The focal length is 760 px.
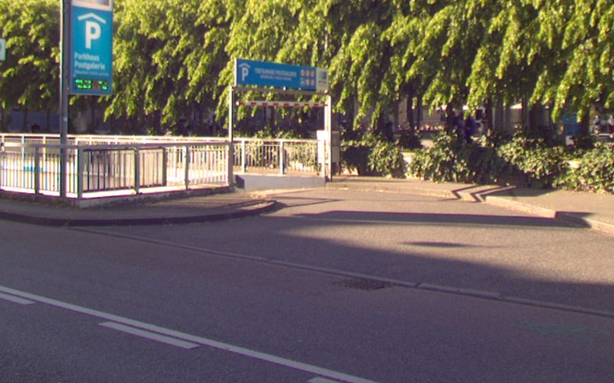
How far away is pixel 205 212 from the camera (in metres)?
12.9

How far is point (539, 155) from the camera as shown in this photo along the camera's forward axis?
54.5ft

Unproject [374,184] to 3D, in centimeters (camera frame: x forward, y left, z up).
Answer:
(1914, -165, 19)

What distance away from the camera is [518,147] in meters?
17.3

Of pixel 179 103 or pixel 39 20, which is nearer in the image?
pixel 179 103

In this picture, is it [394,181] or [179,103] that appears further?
[179,103]

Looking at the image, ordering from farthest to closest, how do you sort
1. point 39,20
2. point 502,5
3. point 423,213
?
point 39,20 > point 502,5 > point 423,213

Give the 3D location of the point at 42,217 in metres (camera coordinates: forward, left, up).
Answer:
(12.47, 4.42, -0.43)

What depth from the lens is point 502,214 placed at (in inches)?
517

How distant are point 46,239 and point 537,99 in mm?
10430

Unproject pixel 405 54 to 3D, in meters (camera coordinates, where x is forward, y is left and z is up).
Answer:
(18.54, -2.43, 3.30)

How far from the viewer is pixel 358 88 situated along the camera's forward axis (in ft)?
68.3

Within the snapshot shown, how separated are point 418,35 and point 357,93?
4033 millimetres

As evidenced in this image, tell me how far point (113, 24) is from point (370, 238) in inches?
278

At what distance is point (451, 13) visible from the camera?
16.7 m

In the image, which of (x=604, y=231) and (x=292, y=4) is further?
(x=292, y=4)

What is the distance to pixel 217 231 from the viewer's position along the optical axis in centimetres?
1137

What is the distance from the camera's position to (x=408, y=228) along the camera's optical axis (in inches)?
469

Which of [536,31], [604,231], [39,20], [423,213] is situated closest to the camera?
[604,231]

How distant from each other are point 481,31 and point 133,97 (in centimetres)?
1631

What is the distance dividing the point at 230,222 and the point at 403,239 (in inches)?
124

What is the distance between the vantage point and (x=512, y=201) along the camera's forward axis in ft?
46.8

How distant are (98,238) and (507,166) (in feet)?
31.9
